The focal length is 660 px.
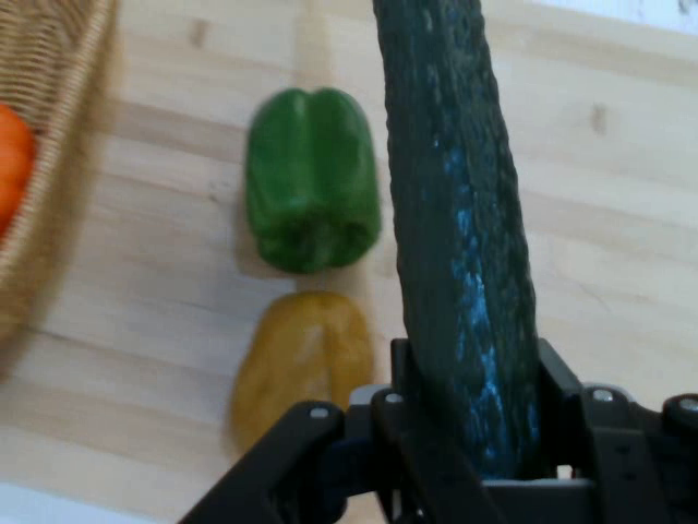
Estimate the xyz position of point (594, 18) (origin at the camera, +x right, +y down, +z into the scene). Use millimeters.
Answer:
(156, -155, 423)

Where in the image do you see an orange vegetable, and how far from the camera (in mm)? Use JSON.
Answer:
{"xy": [10, 165], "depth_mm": 291}

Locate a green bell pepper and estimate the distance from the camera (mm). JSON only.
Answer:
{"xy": [312, 180], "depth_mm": 300}

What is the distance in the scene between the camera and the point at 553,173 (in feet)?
1.24

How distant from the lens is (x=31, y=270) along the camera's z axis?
0.981ft

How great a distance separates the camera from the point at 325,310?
28.8cm

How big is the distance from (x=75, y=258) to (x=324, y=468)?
26.1cm

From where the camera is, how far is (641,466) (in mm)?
103

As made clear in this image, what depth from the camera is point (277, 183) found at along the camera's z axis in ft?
0.98

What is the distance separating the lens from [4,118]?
298 millimetres

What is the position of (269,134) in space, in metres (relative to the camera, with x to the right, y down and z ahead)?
(-0.038, -0.060, 0.310)

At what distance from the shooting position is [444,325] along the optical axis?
0.15m

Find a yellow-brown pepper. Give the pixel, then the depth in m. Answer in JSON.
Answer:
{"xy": [300, 360], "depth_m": 0.275}

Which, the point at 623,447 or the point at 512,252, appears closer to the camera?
the point at 623,447

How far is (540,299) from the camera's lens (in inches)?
13.61

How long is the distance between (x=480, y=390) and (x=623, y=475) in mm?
44

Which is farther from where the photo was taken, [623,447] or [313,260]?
[313,260]

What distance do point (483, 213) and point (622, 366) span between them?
0.22 m

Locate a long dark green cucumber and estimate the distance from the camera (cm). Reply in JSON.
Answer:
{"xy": [459, 217], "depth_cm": 15.2}

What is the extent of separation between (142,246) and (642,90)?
306mm

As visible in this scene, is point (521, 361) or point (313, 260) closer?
point (521, 361)
